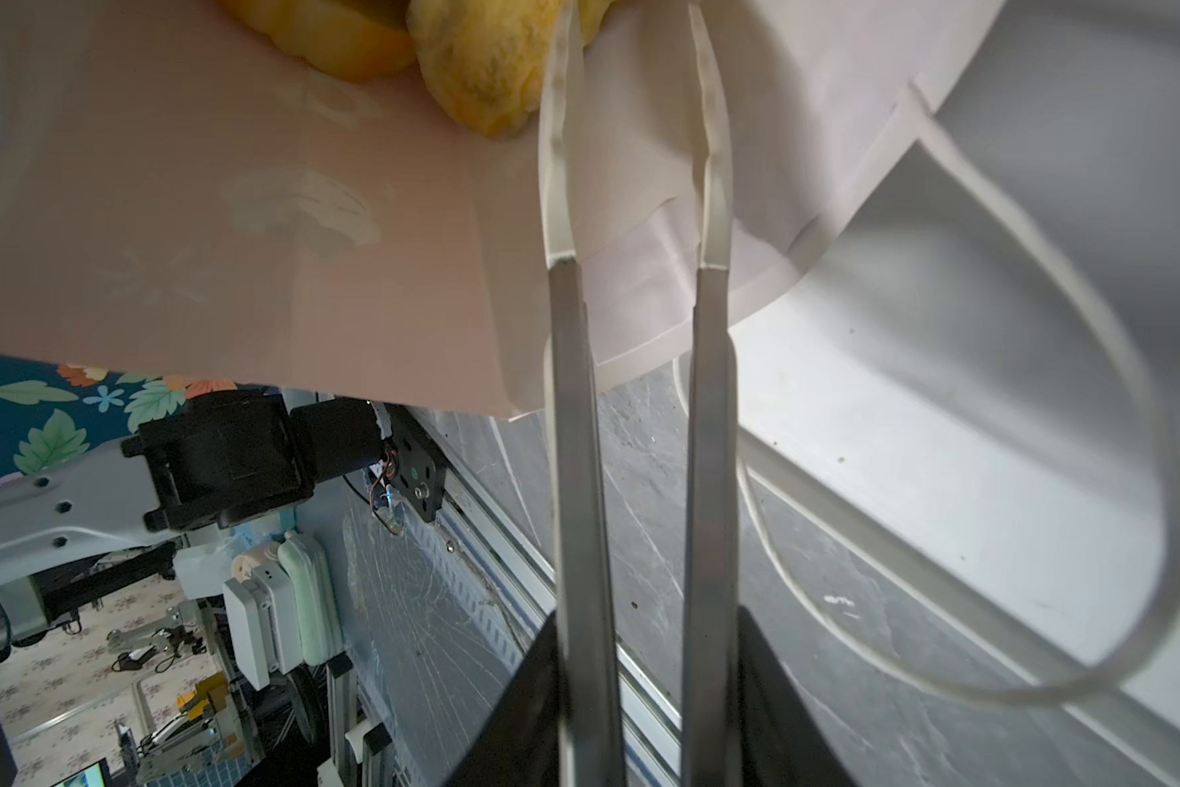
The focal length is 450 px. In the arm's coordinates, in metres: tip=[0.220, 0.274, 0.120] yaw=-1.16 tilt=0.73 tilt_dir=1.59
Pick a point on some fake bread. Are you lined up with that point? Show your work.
Fake bread: at (475, 61)
Going straight down, the gripper lands at: (814, 465)
Error right in the picture ≈ -0.091 m
Error up in the picture ≈ 0.131 m
Picture right, in the arm's axes = (cos(yaw), sin(yaw)) = (cos(-1.16), sin(-1.16)) = (0.399, -0.917)
Picture up, in the arm's axes = (-sin(yaw), cos(yaw)) = (0.917, 0.399)
Move = error right × picture right + error up × picture up = -0.091 × (0.399, -0.917) + 0.131 × (0.917, 0.399) = (0.084, 0.136) m
Goal = tip + move = (0.220, 0.274) + (0.084, 0.136) = (0.304, 0.410) m
Length of the move = √(0.084² + 0.136²) = 0.160 m
Lined up (within 0.02 m)? 0.160 ≥ 0.02, so no
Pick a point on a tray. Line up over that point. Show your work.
Tray: at (1016, 334)
Going straight down, the gripper lands at: (814, 465)
Error right in the picture ≈ 0.054 m
Error up in the picture ≈ 0.052 m
Picture right, in the arm's axes = (cos(yaw), sin(yaw)) = (cos(-1.16), sin(-1.16)) = (0.399, -0.917)
Picture up, in the arm's axes = (-sin(yaw), cos(yaw)) = (0.917, 0.399)
Move = error right × picture right + error up × picture up = 0.054 × (0.399, -0.917) + 0.052 × (0.917, 0.399) = (0.069, -0.029) m
Goal = tip + move = (0.220, 0.274) + (0.069, -0.029) = (0.289, 0.245) m
Length of the move = √(0.069² + (-0.029)²) = 0.075 m
Lined up before moving (within 0.02 m)? 0.075 ≥ 0.02, so no
